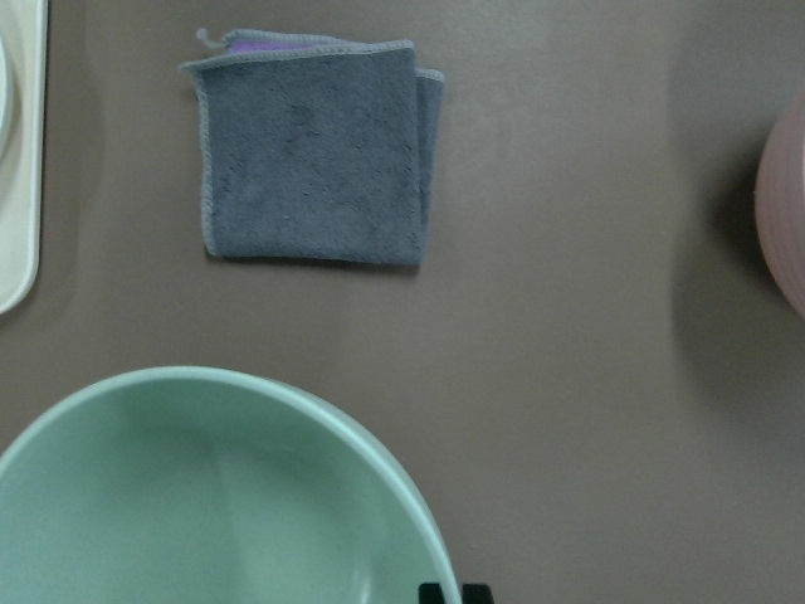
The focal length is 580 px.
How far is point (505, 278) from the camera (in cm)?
32.8
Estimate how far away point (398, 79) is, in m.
0.310
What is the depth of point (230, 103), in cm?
32.0
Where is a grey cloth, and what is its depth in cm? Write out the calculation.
Location: (316, 151)
Edges: (200, 142), (433, 153)
Span in pixels = sqrt((433 - 200)^2 + (153 - 142)^2) = 233 px
Real span: about 12.9 cm
Distance from the camera = focal length * real span / span in pixels = 580 * 12.9 / 233 = 32.1 cm
